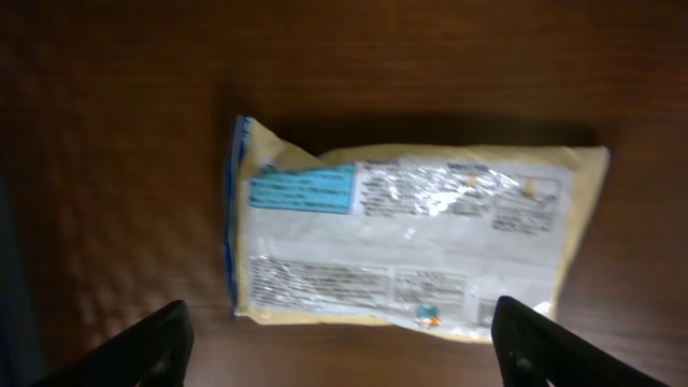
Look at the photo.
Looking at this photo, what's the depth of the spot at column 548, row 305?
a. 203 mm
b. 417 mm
a
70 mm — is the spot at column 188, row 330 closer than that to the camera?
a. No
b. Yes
a
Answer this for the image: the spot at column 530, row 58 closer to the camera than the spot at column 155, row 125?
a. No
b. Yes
b
